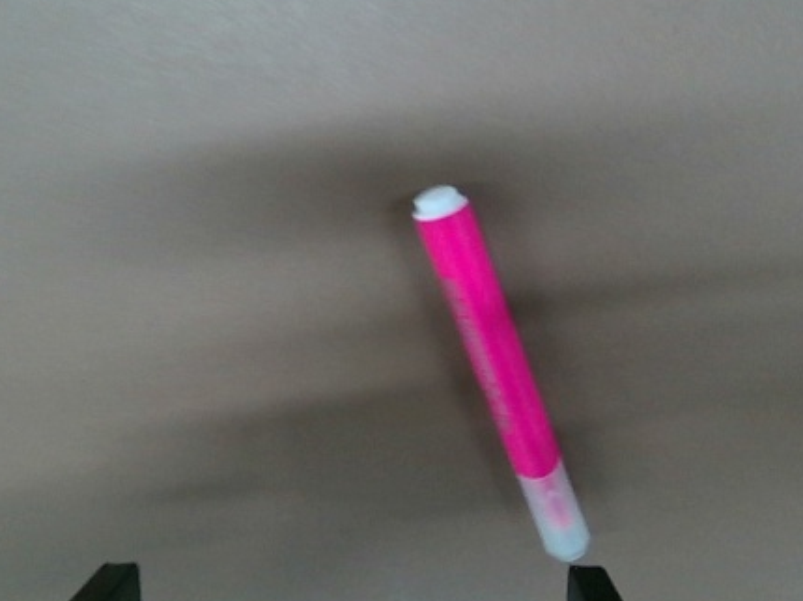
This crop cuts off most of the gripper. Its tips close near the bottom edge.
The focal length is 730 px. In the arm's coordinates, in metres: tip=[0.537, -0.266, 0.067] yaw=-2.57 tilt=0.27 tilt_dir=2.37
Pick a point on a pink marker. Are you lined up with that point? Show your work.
Pink marker: pixel (499, 366)
Where the gripper would land: (354, 421)
Offset right in the picture ~ 0.045 m
Offset up in the picture ~ 0.022 m
Picture right, in the arm's axes = (cos(yaw), sin(yaw)) = (cos(-2.57), sin(-2.57)) = (-0.841, -0.541)
Picture up, in the arm's axes = (-sin(yaw), cos(yaw)) = (0.541, -0.841)
Move = offset right * picture right + offset up * picture up = 0.045 * (-0.841, -0.541) + 0.022 * (0.541, -0.841) = (-0.026, -0.043) m
Goal = tip + move = (0.537, -0.266) + (-0.026, -0.043) = (0.511, -0.309) m
Length of the move = sqrt((-0.026)**2 + (-0.043)**2) = 0.050 m
Lined up (within 0.02 m)? 0.050 >= 0.02, so no
